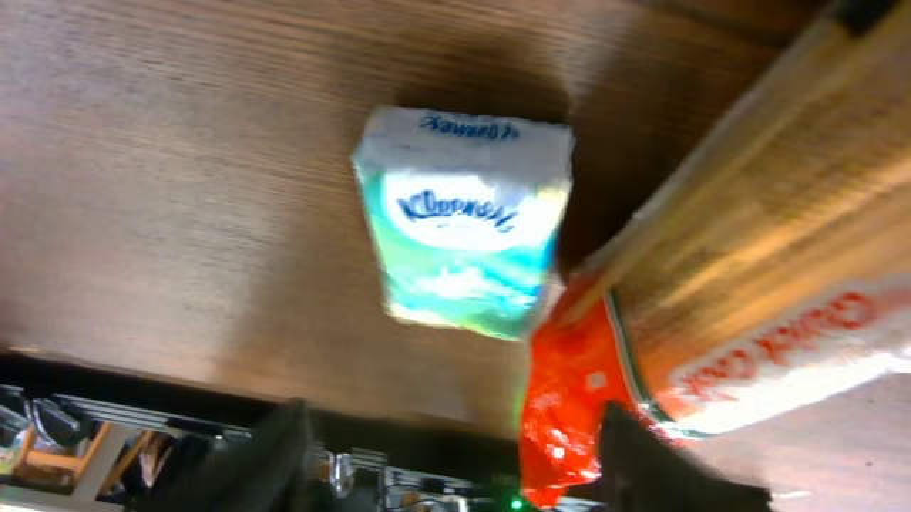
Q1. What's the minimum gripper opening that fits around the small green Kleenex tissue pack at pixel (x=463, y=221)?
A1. 5 centimeters or so.

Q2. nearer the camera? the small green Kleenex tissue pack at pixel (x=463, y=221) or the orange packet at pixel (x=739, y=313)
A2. the orange packet

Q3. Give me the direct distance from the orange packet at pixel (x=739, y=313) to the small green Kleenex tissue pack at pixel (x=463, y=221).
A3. Around 6 centimeters.

